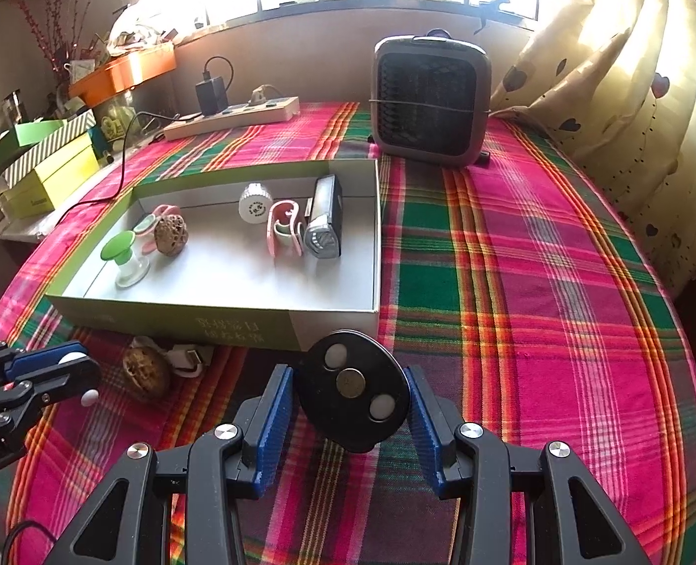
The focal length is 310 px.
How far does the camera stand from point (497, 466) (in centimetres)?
6.0

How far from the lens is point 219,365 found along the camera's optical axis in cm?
14.9

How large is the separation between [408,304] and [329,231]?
0.205ft

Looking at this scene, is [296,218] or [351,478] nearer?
[351,478]

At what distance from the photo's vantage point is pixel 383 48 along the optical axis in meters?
0.227

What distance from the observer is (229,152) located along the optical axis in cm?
35.0

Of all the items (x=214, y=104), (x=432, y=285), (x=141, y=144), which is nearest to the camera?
(x=432, y=285)

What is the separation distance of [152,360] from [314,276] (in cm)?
10.6

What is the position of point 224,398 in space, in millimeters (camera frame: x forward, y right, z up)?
(136, -62, -58)

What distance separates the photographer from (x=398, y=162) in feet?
0.965

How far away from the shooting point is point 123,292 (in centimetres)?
18.8

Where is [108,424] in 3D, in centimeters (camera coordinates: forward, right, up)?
(12.1, -13.8, -7.9)

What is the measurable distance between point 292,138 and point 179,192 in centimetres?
17.6

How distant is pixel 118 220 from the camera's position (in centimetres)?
22.7

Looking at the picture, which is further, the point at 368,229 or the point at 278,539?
the point at 368,229

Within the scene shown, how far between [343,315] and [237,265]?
4.19 inches

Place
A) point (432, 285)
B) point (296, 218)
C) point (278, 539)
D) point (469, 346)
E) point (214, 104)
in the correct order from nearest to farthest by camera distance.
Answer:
point (278, 539) → point (469, 346) → point (432, 285) → point (296, 218) → point (214, 104)

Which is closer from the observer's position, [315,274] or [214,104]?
[315,274]

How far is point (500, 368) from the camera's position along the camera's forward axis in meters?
0.140

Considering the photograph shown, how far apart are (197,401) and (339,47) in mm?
627

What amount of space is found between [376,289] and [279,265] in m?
0.087

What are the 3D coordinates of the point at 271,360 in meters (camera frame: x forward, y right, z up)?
(0.151, -0.040, -0.040)

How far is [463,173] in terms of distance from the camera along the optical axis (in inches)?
11.04
